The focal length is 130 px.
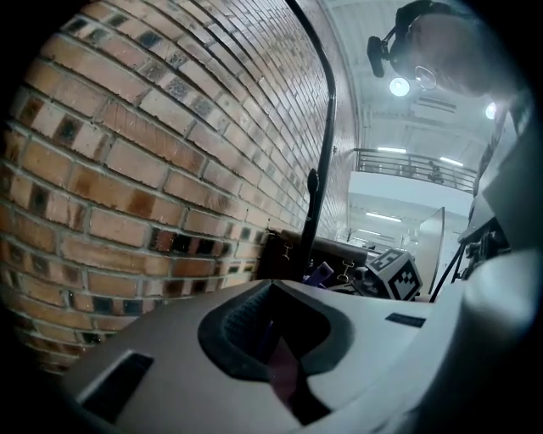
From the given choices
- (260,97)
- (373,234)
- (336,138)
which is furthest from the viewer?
(373,234)

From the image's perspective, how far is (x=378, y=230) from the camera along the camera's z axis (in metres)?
4.61

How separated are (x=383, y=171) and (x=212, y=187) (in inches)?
183.67

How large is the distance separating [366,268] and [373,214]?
5.45 meters

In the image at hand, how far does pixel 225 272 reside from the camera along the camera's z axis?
1.261 feet

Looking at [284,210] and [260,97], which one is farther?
[284,210]

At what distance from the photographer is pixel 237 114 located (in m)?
0.30

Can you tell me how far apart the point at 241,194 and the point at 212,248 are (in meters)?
0.18

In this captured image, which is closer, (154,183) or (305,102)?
(154,183)

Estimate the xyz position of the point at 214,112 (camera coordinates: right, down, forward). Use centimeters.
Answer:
(-14.3, -25.6, 24.6)

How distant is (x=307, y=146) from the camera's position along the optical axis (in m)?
0.68

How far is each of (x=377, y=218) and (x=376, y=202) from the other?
161.3 centimetres

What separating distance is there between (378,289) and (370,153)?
190.96 inches

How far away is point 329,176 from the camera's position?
120.1cm

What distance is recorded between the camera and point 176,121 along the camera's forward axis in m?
0.19

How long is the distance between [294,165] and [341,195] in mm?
1931

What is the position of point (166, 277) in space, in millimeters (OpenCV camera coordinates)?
(-252, 145, 237)

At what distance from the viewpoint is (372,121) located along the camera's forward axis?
343.2 cm

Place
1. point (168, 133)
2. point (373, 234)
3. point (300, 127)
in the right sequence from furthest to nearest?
point (373, 234)
point (300, 127)
point (168, 133)

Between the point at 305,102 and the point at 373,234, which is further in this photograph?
the point at 373,234

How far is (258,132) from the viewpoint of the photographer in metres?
0.37

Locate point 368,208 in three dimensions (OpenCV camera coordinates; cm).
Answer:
(336.9, -27.2, 389.4)

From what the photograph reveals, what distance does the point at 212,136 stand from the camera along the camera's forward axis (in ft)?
0.87
